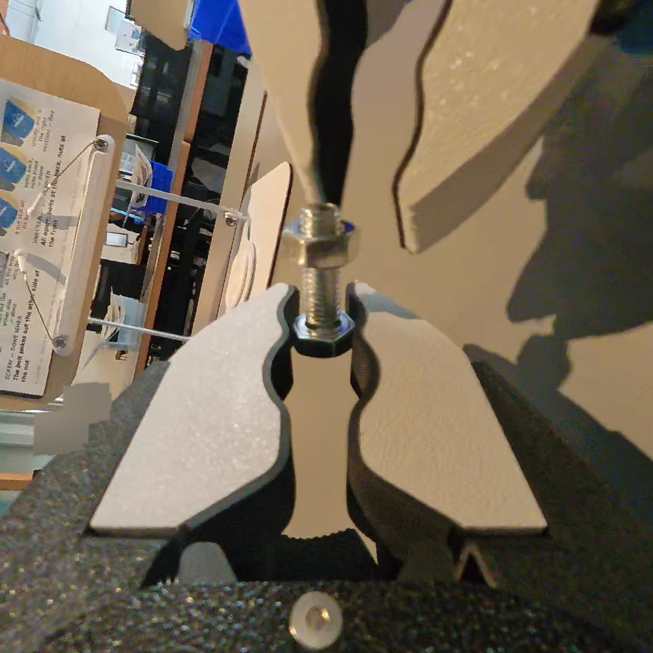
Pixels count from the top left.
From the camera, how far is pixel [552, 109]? about 2.9 inches
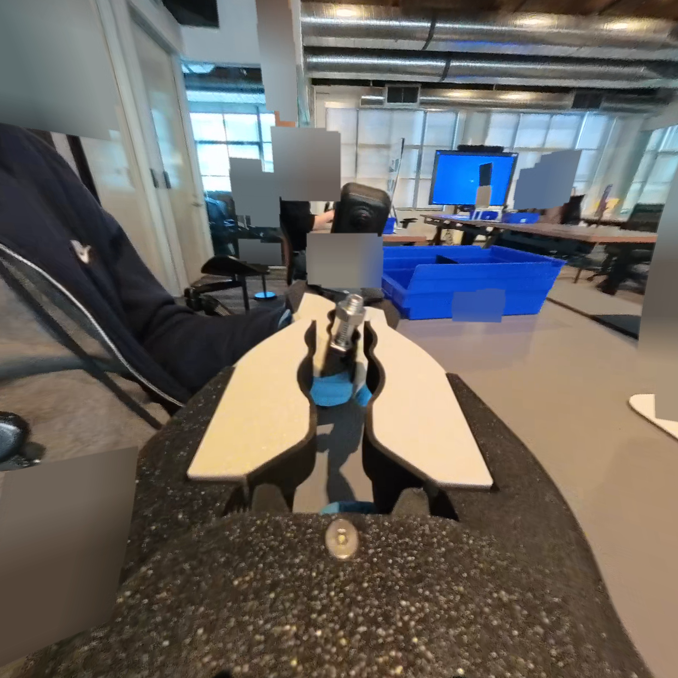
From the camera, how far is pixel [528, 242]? about 100.4 inches
